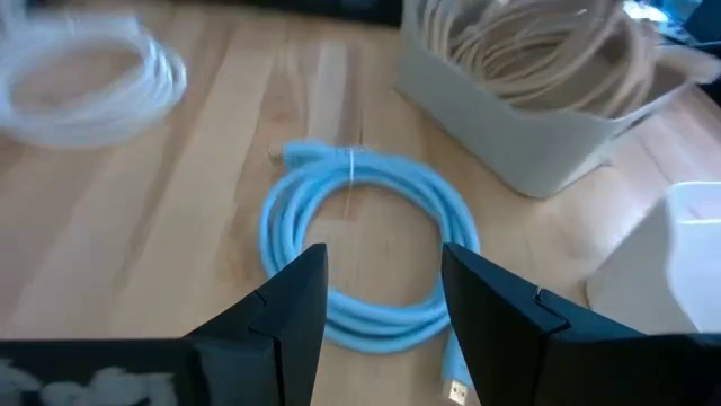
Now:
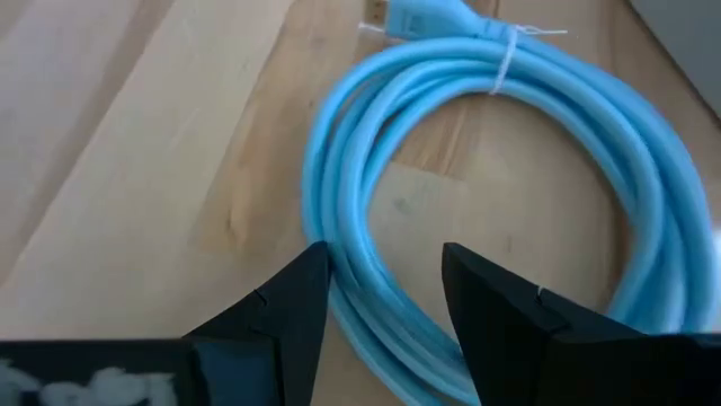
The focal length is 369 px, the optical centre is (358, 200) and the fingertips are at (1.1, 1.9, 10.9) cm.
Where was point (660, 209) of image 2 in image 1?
[447, 225]
